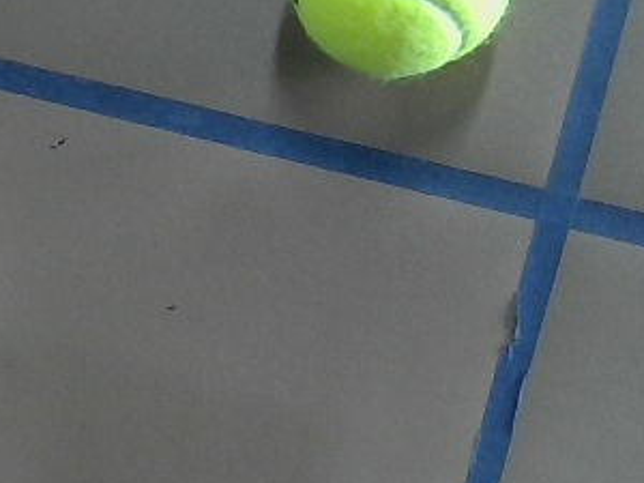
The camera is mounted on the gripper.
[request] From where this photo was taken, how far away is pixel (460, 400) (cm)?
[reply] 31.0 centimetres from the camera.
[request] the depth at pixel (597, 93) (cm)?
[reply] Close to 31.4 centimetres.
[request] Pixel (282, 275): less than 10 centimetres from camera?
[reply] no
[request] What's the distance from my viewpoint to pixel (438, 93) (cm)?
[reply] Around 31.7 centimetres.
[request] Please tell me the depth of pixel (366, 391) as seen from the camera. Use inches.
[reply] 12.3 inches or so.
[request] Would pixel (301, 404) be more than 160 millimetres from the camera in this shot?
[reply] yes
